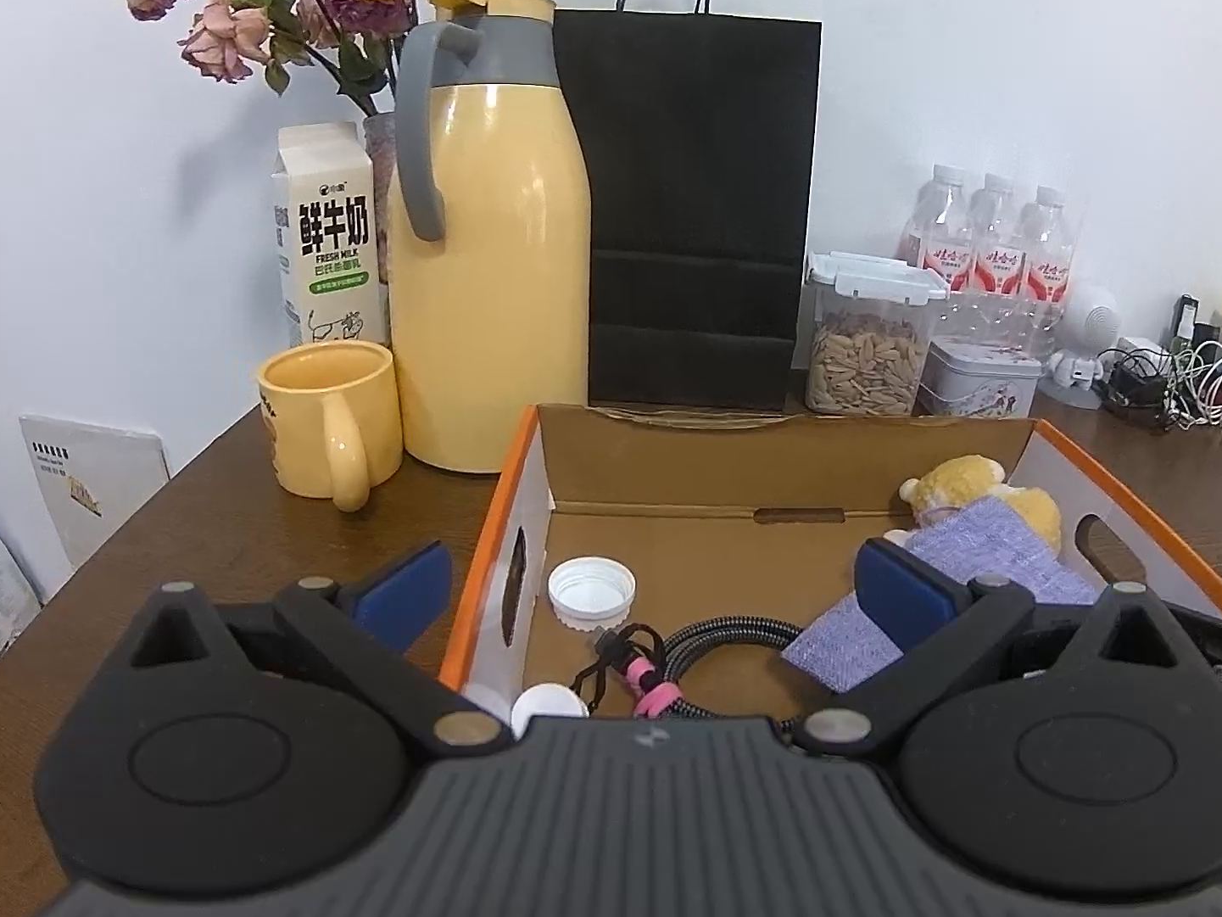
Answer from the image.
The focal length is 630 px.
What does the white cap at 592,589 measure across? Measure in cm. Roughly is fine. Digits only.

4

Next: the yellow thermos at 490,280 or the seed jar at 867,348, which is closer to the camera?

yellow thermos

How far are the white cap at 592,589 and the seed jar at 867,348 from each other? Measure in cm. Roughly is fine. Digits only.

33

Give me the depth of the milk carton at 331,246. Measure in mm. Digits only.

438

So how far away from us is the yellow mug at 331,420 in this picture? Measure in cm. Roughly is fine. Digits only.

32

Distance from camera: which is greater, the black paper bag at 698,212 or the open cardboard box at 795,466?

black paper bag

